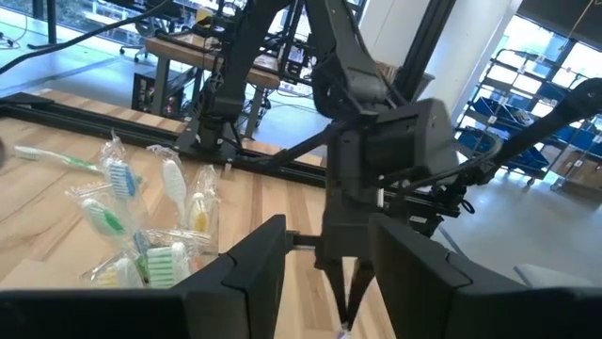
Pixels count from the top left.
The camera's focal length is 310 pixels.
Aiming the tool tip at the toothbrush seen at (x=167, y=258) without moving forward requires 0.070 m to the left and 0.027 m down.
